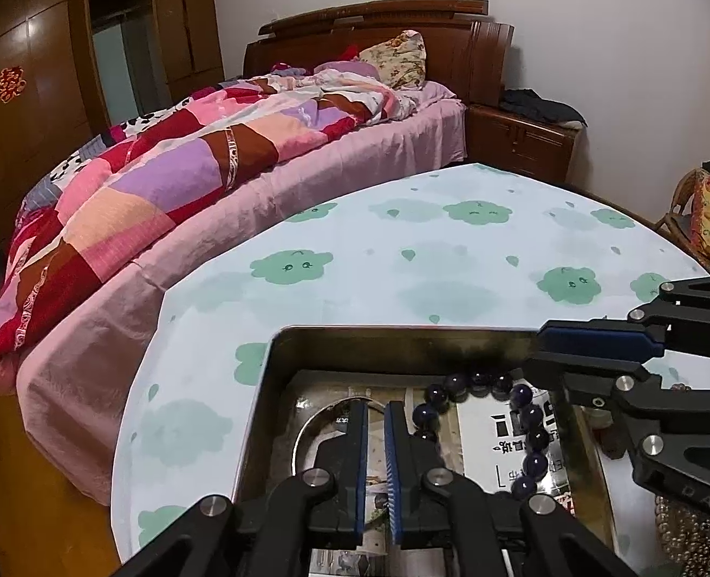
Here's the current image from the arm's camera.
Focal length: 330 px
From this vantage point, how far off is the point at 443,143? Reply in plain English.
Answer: I'd estimate 51.2 in.
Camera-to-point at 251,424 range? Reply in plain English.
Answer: About 4.8 in from the camera.
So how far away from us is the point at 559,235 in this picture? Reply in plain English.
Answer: It's about 11.1 in away.
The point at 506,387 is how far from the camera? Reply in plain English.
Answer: That's 6.6 in.
